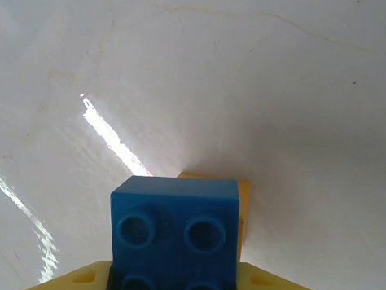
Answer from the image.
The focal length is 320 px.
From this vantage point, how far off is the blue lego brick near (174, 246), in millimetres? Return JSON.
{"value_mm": 75}

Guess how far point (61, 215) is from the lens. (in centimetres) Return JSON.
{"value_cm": 16.5}

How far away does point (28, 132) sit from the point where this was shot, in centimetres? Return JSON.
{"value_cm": 15.9}

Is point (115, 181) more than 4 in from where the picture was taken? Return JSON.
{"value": true}

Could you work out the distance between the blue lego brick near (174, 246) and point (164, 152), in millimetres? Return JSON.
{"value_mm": 73}

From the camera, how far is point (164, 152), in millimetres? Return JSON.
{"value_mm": 144}

